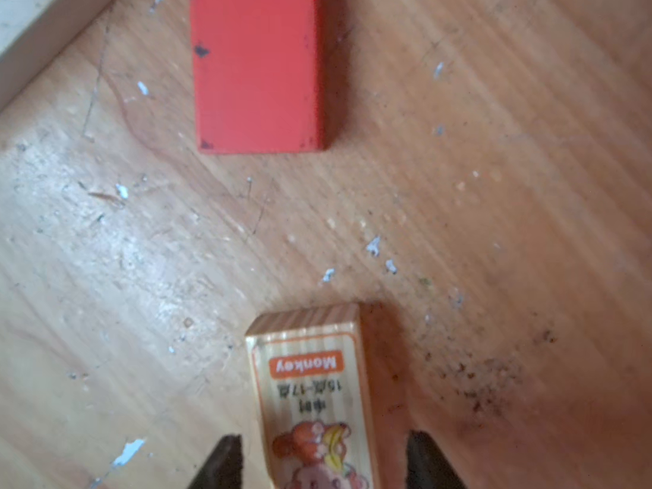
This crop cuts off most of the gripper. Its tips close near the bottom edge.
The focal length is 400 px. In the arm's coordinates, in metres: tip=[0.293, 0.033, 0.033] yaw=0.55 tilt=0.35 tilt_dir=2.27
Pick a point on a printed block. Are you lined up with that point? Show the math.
Printed block: pixel (319, 424)
Where the gripper would land: (330, 442)
Offset right in the picture: about -0.003 m
Offset up in the picture: about 0.004 m
Picture right, in the arm's axes = (cos(yaw), sin(yaw)) = (cos(0.55), sin(0.55)) = (0.853, 0.523)
Picture up, in the arm's axes = (-sin(yaw), cos(yaw)) = (-0.523, 0.853)
Move = offset right * picture right + offset up * picture up = -0.003 * (0.853, 0.523) + 0.004 * (-0.523, 0.853) = (-0.005, 0.002) m
New position = tip + move = (0.293, 0.033) + (-0.005, 0.002) = (0.288, 0.035) m
Distance to move = sqrt((-0.005)^2 + 0.002^2) = 0.005 m
Lined up (within 0.02 m)? 0.005 < 0.02, so yes
